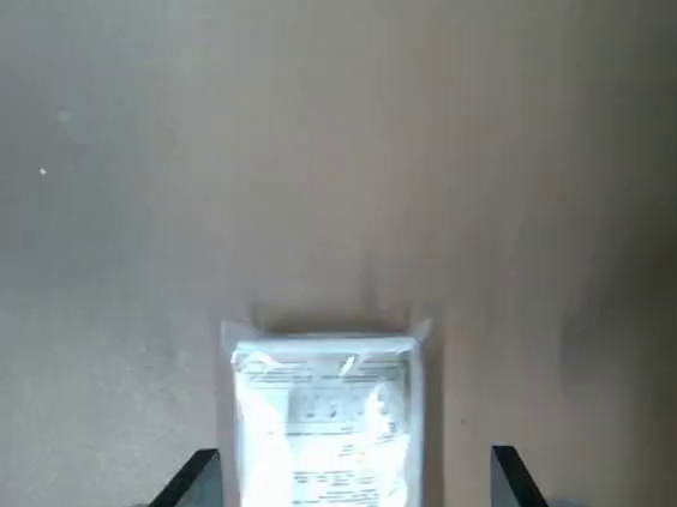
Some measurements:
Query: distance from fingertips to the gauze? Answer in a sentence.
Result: That's about 0.042 m.
